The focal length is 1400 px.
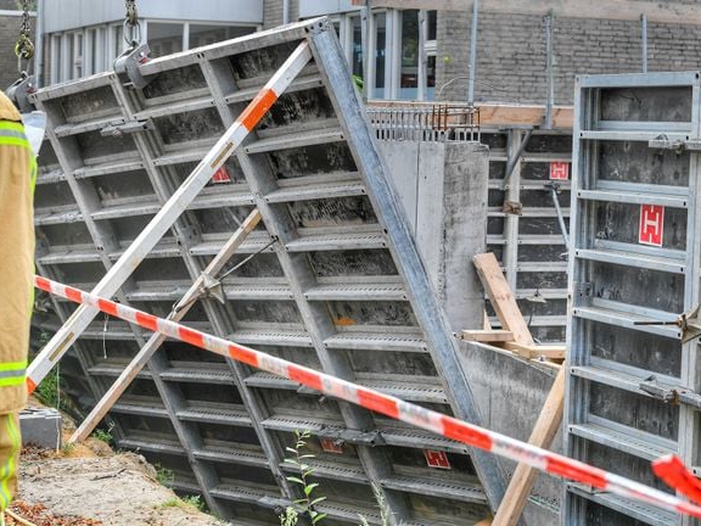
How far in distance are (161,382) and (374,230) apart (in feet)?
9.32

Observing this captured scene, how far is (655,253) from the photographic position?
24.4 feet

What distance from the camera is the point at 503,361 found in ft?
33.4

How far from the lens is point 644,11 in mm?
15884

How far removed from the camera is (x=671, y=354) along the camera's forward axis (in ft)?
24.0

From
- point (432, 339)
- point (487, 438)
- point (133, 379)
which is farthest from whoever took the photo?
point (133, 379)

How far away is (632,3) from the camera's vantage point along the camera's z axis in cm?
1560

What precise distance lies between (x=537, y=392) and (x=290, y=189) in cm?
220

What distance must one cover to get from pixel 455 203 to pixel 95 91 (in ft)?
9.63

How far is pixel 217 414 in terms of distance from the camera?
10.7 meters

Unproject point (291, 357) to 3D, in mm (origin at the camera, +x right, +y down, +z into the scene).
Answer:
(-416, 665, 9877)

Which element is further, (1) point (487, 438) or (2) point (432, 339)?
(2) point (432, 339)

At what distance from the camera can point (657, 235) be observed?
7419 mm

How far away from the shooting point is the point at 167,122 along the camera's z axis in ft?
33.6

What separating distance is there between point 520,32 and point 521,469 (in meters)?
12.4

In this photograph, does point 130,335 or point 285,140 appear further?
point 130,335

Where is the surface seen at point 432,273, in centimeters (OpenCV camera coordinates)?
(66, 8, 1129)

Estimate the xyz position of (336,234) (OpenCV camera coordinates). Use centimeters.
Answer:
(-9, -19, 918)

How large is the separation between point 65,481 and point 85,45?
21.6m

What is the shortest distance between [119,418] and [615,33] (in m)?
11.9

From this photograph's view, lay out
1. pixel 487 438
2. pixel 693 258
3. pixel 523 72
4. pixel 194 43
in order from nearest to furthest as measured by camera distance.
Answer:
pixel 487 438
pixel 693 258
pixel 523 72
pixel 194 43

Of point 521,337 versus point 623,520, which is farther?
point 521,337

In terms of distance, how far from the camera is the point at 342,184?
8.93m
